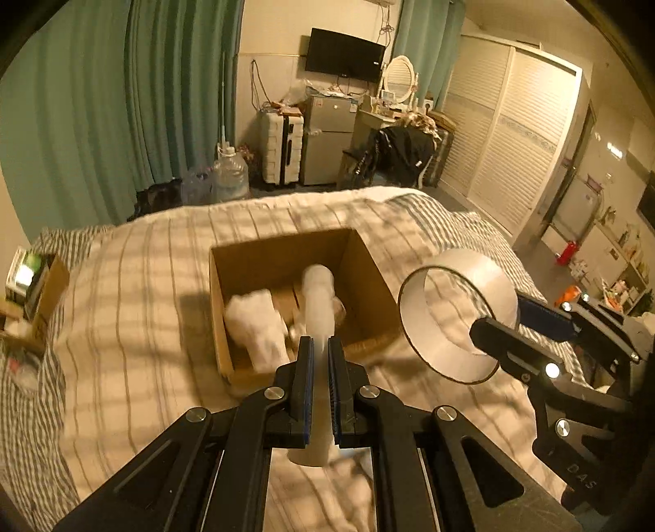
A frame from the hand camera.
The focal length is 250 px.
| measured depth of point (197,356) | 12 inches. |
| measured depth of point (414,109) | 80 inches. |
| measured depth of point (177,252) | 15 inches. |
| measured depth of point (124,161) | 53 inches. |
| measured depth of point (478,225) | 26 inches. |
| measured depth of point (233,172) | 59 inches. |
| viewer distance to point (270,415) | 3 inches. |
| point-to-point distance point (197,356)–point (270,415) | 11 inches. |
